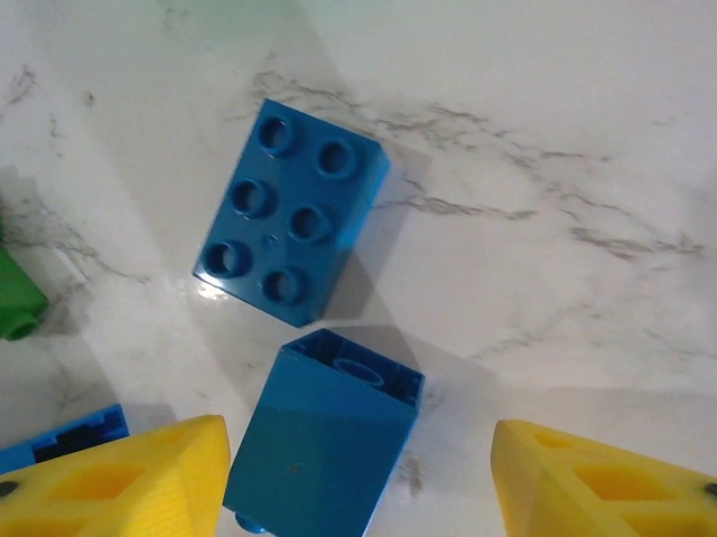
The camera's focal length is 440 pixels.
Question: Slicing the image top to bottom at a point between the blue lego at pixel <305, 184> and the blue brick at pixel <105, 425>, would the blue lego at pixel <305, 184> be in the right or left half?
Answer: right

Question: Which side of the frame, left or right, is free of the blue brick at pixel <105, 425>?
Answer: right

